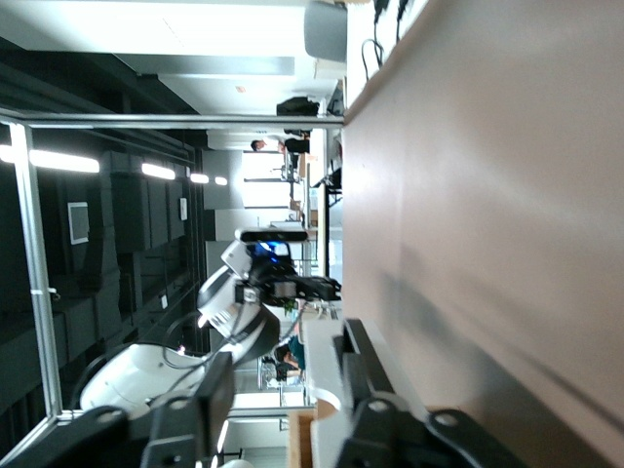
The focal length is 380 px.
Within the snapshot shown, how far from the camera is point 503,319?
35.4 cm

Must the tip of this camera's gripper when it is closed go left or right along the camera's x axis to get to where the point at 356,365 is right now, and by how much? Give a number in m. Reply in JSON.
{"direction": "right", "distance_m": 0.027}

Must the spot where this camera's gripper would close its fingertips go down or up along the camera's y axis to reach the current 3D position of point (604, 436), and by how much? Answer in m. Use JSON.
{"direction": "down", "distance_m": 0.063}

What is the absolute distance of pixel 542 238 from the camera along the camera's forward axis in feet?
0.959

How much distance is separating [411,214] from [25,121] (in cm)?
142.8

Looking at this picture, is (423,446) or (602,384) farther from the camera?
(602,384)

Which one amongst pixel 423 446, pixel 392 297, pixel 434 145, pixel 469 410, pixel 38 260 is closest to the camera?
pixel 423 446

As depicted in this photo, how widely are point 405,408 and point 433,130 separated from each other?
1.529 feet

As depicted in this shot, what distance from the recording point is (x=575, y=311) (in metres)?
0.255

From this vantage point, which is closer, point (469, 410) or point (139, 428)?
point (139, 428)

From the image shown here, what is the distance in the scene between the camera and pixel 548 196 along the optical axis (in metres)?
0.281

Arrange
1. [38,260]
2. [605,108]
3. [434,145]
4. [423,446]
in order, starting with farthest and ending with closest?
[38,260] → [434,145] → [605,108] → [423,446]

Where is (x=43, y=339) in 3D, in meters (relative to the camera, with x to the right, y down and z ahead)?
(-1.028, 0.395, 1.416)

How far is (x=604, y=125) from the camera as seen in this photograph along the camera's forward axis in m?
0.224

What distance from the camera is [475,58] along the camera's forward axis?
38.7cm

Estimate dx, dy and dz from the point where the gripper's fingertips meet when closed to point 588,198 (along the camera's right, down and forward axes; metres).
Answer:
(0.187, -0.084, 0.076)

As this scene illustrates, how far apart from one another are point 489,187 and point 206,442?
35.4cm

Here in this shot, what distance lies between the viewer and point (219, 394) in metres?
0.131

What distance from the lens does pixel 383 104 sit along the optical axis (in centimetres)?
80.6

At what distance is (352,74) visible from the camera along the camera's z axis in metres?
1.222

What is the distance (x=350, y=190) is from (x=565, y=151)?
1.060 metres

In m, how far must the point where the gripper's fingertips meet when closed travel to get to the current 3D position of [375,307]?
0.788

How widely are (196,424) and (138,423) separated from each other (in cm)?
1.9

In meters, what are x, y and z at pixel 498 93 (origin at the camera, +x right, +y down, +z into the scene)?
(0.170, -0.132, 0.346)

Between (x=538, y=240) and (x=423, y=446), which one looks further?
(x=538, y=240)

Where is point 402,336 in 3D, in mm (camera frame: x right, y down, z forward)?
(164, 189, 704)

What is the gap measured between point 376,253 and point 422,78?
46.2 cm
